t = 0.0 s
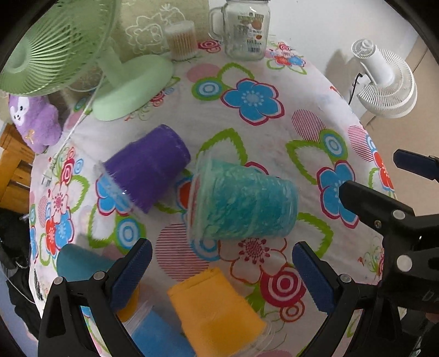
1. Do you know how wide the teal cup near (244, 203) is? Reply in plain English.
The true width of the teal cup near (244, 203) is 2.2 inches.
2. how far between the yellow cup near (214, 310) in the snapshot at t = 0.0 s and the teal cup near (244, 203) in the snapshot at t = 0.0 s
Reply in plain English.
The straight-line distance between the yellow cup near (214, 310) in the snapshot at t = 0.0 s and the teal cup near (244, 203) in the snapshot at t = 0.0 s is 3.2 inches.
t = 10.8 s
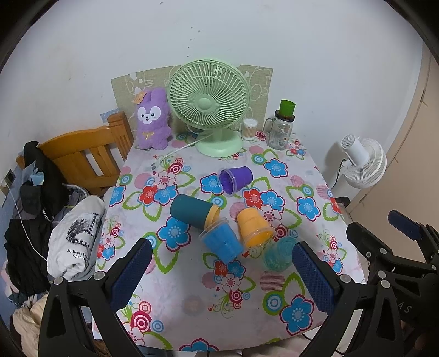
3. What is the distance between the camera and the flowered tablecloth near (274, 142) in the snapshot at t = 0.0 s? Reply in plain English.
Looking through the camera, the flowered tablecloth near (274, 142) in the snapshot at t = 0.0 s is about 7.4 inches away.
